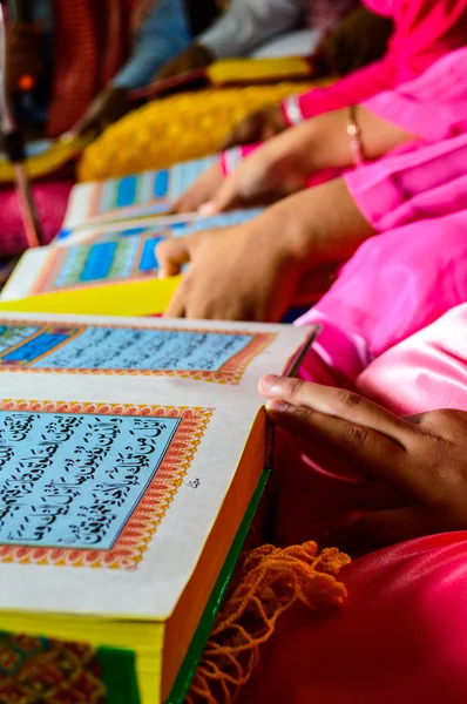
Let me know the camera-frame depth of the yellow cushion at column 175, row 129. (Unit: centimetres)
182.3
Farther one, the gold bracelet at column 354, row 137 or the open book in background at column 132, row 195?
open book in background
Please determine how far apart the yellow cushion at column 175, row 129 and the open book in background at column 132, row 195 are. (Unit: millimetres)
355
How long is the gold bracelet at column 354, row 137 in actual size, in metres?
0.061
